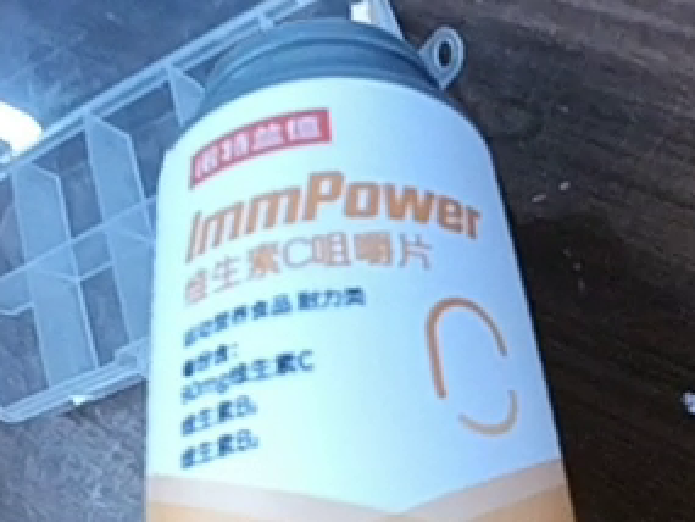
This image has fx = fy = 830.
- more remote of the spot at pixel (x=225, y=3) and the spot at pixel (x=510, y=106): The spot at pixel (x=225, y=3).
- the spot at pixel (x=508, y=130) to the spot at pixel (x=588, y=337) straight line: 47mm.
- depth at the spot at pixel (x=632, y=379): 151mm.
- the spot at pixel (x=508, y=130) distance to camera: 170mm.
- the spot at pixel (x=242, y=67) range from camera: 115mm.
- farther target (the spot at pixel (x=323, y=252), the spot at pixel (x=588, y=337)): The spot at pixel (x=588, y=337).
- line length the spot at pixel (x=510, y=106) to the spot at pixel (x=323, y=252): 93mm.
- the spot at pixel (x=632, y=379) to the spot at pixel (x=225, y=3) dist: 134mm.
